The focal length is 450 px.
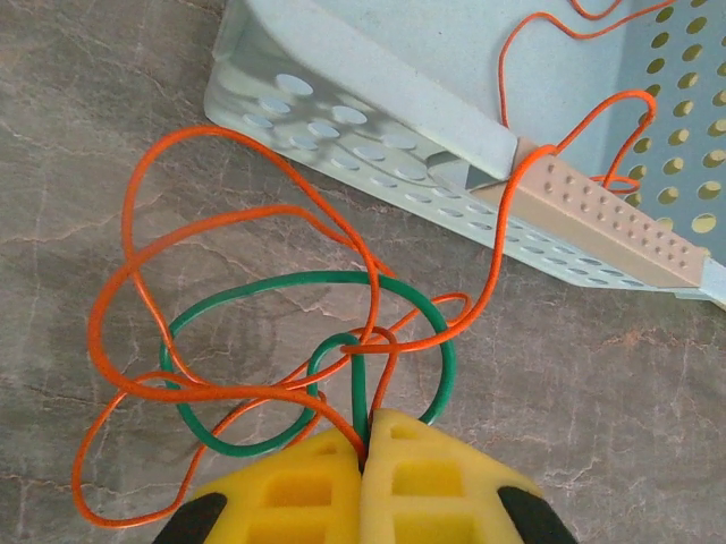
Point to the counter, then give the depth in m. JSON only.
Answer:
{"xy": [590, 374], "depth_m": 0.236}

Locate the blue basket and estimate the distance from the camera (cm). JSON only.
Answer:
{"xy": [340, 119], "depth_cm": 10.7}

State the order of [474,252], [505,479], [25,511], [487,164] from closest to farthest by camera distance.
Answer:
[505,479] < [487,164] < [25,511] < [474,252]

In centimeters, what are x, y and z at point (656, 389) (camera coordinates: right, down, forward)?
(18.0, 7.0, 26.6)

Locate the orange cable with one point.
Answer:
(210, 130)

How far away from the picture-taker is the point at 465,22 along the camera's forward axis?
0.193 meters

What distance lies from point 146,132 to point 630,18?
0.850ft

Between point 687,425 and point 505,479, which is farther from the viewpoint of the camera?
point 687,425

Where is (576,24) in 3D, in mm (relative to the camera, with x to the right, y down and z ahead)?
(113, -128, 228)

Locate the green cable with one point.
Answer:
(352, 275)

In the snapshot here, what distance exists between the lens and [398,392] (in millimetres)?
178

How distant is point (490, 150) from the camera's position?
0.089m

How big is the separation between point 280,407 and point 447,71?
15.1cm

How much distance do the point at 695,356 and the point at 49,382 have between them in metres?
0.350

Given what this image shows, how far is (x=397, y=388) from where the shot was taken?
0.178 meters

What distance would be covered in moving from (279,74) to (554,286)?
0.590ft

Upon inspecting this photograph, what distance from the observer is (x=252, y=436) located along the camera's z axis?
0.150m

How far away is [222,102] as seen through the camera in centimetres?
12.3

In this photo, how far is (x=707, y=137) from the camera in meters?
0.195

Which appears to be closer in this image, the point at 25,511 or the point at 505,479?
the point at 505,479

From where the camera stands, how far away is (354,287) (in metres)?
0.169
